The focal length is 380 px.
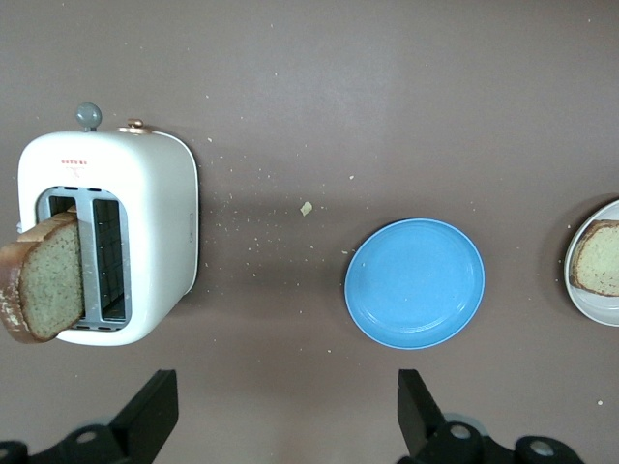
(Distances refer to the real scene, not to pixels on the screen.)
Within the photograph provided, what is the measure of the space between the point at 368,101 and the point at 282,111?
0.369 feet

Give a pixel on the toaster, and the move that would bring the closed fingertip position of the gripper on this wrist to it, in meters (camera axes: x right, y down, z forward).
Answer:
(146, 242), offset (-0.153, -0.057, 0.202)

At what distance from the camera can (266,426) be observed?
610 millimetres

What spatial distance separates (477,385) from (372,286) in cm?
24.7

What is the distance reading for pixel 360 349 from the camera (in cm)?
57.6

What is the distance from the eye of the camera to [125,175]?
1.141 ft

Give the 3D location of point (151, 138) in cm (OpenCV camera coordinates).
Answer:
(-18.1, -11.0, 41.8)

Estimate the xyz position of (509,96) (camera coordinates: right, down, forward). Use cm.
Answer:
(25.7, -18.3, 48.6)

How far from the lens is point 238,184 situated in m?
0.510

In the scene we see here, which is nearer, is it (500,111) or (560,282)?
(500,111)

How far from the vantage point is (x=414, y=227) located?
52.0 centimetres

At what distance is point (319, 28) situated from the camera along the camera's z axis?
18.20 inches

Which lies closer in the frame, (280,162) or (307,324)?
(280,162)

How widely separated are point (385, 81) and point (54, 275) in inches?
16.88

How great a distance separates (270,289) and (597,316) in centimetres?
48.5

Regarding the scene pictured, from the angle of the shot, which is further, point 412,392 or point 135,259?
point 135,259

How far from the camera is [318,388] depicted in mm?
592

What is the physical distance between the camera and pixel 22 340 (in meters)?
0.322
